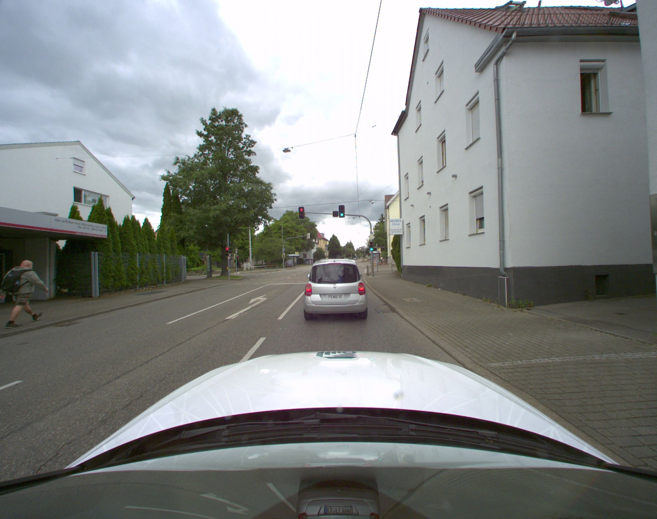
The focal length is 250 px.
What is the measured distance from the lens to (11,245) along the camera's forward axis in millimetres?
11526

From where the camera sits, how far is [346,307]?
19.2 ft

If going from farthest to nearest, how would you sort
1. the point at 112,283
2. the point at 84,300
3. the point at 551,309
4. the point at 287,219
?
the point at 287,219 > the point at 112,283 > the point at 84,300 > the point at 551,309

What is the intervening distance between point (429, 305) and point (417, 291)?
122 inches

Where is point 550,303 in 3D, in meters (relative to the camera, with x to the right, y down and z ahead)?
(5.73, 1.17, 6.46)

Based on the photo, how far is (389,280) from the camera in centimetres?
1640

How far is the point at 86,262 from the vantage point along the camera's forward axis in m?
11.9

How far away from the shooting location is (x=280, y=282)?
17914 millimetres

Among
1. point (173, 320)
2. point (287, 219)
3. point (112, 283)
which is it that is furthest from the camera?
point (287, 219)

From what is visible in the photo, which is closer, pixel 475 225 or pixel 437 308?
pixel 437 308

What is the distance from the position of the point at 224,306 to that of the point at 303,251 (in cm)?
7038

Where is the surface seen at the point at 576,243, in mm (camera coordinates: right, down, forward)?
(6461, -382, 6537)

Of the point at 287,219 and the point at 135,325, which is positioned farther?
the point at 287,219

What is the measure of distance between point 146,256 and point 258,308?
1151cm

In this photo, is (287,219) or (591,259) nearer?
(591,259)

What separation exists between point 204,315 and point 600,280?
36.6ft

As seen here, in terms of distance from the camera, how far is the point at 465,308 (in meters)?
6.65

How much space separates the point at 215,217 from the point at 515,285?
823 inches

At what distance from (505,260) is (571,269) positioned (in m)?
1.67

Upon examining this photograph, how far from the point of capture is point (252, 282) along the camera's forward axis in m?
19.7

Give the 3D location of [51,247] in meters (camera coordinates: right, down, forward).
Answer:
(-13.20, -0.47, 11.50)

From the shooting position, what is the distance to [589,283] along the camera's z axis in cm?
648

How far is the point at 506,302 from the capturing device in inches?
258
